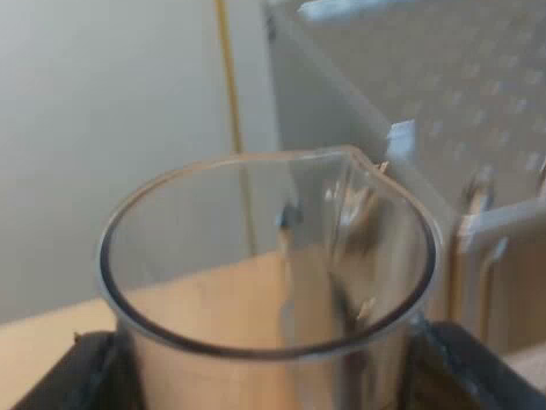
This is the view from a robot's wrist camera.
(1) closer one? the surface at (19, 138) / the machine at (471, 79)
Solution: In this photo, of the surface at (19, 138) and the machine at (471, 79), the one closer to the camera is the machine at (471, 79).
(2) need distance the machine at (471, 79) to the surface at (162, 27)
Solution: The distance from the machine at (471, 79) to the surface at (162, 27) is 82.0 centimeters.
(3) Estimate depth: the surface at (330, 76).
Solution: The surface at (330, 76) has a depth from the camera of 32.4 centimeters.
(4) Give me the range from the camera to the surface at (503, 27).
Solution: Looking through the camera, the surface at (503, 27) is about 33.9 centimeters away.
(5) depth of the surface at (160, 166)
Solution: In this image, the depth of the surface at (160, 166) is roughly 115.4 centimeters.
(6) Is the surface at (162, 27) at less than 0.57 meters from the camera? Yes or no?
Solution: No.
